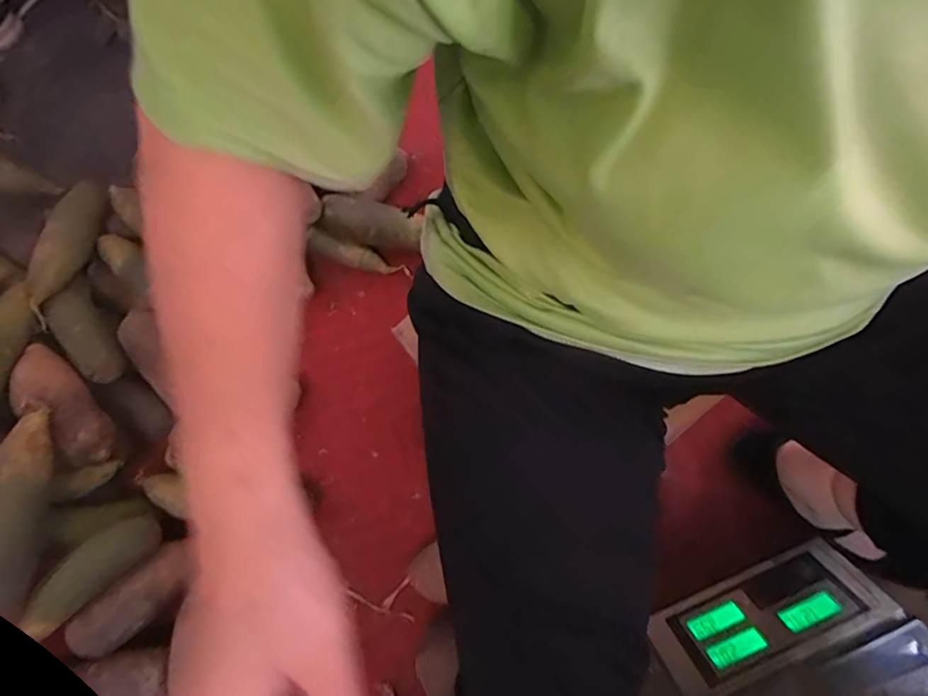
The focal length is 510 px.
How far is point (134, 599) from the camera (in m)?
0.547
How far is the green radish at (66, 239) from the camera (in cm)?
64.0
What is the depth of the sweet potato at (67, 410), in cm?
56.4
